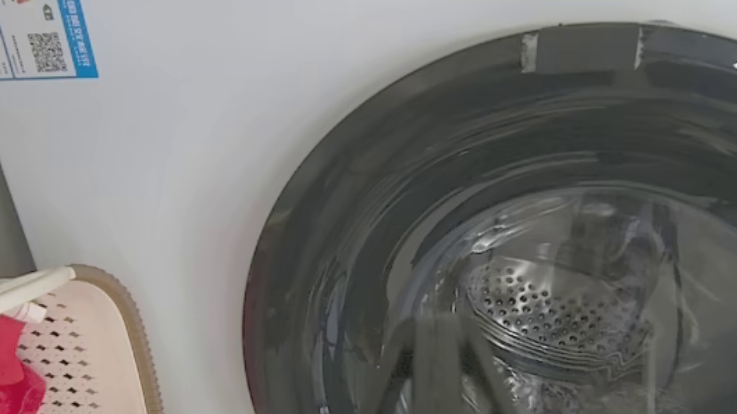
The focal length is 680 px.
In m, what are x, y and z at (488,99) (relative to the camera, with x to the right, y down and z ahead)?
(0.075, -0.066, 0.425)

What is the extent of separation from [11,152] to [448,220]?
333 millimetres

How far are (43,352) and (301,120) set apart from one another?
267 millimetres

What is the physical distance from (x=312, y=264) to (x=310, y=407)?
121 mm

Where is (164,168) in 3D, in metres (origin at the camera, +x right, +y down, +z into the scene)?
(-0.147, -0.027, 0.523)

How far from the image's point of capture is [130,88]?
1.660 feet

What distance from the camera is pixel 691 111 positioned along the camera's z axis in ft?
1.268

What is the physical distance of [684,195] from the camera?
41.6 centimetres

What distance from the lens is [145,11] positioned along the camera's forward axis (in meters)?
0.481

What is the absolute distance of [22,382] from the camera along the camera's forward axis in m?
0.536

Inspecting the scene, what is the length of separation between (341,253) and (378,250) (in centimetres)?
2.7

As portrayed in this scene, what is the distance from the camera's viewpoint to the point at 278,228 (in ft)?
1.646

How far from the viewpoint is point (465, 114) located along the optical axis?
0.433 metres

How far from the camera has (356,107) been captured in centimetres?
45.6

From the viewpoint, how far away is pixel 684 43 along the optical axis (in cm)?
37.5

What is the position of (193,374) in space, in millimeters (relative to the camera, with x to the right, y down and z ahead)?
(-145, 141, 578)

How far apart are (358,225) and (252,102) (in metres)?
0.110

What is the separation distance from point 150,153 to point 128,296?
114mm
